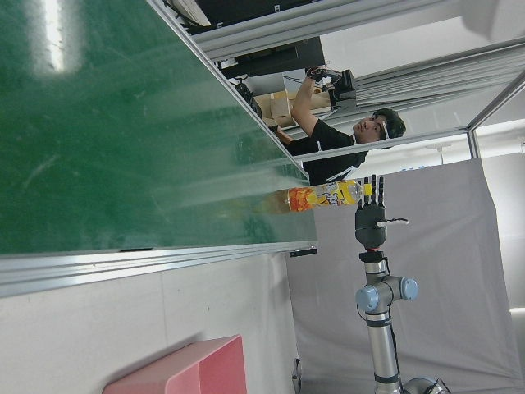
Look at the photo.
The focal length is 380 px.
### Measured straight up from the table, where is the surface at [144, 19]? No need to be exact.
0cm

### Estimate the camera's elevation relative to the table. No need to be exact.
17cm

